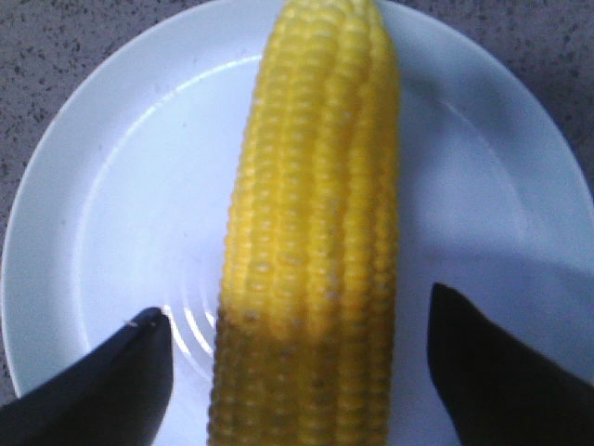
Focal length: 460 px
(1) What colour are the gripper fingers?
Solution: The gripper fingers are black.
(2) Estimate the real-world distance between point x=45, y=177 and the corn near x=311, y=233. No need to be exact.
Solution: 10cm
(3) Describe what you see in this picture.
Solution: An ear of corn rests on a round plate on a speckled grey surface, with two dark, blurry gripper fingers at the lower edge of the view.
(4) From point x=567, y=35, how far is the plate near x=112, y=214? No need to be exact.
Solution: 16cm
